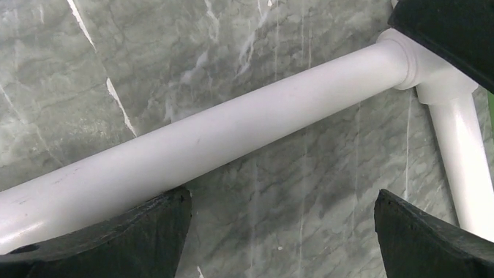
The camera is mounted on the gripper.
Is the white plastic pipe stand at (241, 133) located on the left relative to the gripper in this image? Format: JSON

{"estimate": true}

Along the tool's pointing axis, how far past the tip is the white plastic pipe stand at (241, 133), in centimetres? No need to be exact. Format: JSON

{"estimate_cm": 1}

